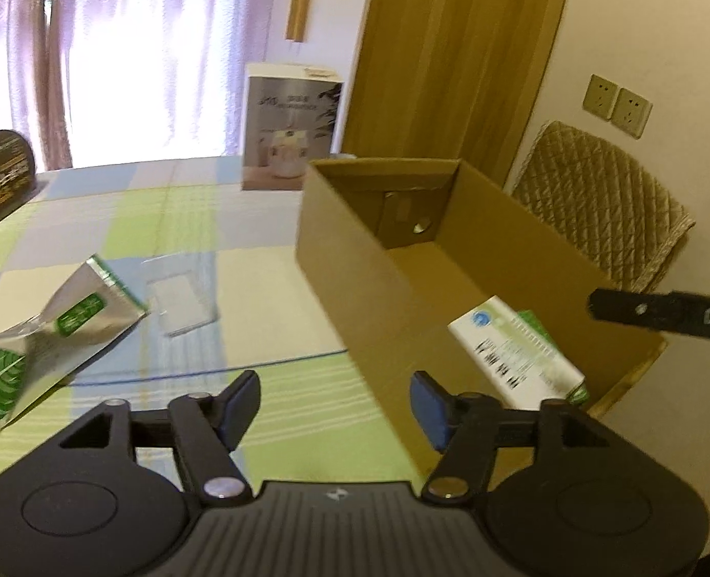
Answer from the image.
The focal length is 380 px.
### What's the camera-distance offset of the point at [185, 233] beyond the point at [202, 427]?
approximately 36.4 centimetres

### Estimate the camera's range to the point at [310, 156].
approximately 53.6 centimetres

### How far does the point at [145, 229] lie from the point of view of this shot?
approximately 43.1 centimetres

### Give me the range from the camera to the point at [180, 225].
approximately 45.0 centimetres

